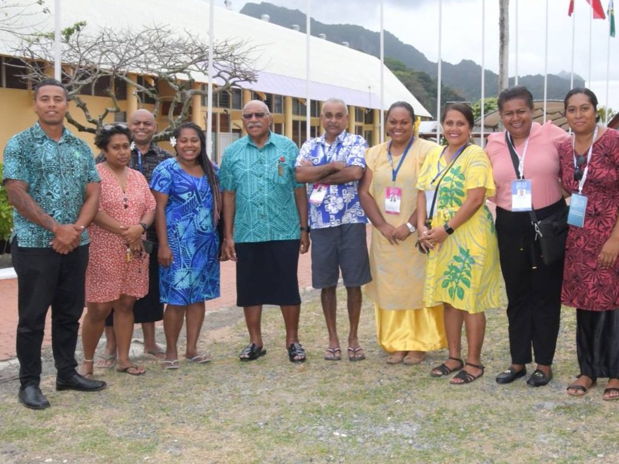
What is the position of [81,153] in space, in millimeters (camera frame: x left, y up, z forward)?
(1387, 481, 4431)

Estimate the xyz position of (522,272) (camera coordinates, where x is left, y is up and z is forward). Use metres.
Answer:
(-1.34, -0.26, 4.52)

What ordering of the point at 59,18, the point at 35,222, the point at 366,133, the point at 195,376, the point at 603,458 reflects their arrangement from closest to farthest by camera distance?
the point at 603,458 < the point at 35,222 < the point at 195,376 < the point at 59,18 < the point at 366,133

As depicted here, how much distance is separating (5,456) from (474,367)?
286cm

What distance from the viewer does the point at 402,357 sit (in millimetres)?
5288

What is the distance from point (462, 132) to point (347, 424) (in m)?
2.01

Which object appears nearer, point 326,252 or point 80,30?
point 326,252

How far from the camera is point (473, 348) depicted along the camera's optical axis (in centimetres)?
479

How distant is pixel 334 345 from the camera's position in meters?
5.39

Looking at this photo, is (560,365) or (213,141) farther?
(213,141)

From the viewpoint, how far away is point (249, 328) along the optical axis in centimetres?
547

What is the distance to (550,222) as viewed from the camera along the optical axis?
170 inches

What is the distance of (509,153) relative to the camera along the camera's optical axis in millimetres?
4487

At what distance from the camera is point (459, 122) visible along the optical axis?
4692mm

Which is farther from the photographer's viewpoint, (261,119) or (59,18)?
(59,18)

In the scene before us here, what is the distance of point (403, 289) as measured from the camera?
16.9ft

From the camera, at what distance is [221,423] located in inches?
161

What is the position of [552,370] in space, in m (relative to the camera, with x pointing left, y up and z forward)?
(-1.67, -0.95, 4.92)

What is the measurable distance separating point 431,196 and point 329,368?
143cm

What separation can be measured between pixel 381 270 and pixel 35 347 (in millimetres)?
2351

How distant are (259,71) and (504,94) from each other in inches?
771

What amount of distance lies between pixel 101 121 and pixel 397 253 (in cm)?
1270

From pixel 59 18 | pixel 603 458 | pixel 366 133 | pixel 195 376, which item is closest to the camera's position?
pixel 603 458
